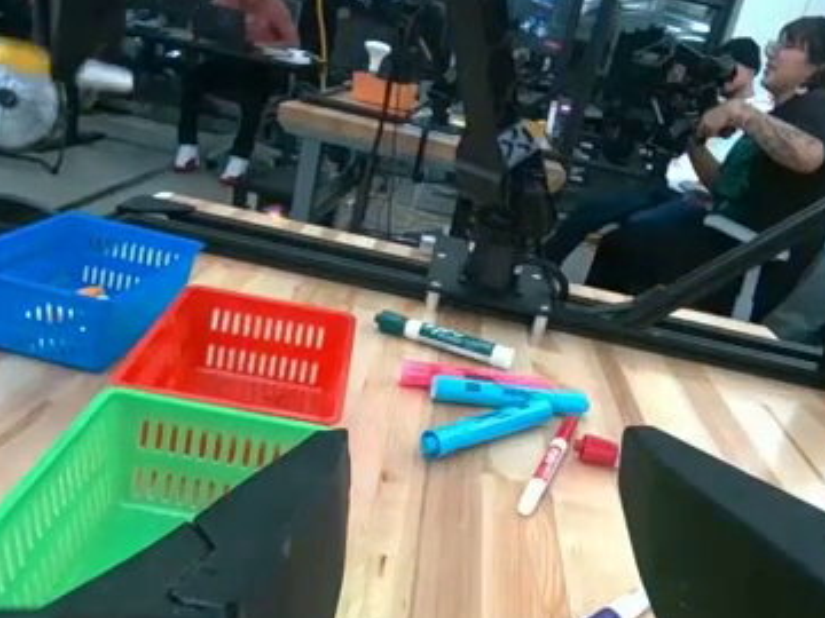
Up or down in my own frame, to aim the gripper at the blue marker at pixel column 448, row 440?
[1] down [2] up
[1]
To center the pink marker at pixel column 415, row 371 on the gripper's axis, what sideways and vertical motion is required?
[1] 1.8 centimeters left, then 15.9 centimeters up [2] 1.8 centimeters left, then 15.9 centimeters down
[2]
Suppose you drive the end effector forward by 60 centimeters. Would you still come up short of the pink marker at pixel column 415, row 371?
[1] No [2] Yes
[1]
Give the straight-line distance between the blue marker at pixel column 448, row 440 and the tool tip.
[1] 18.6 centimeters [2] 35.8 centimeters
[2]
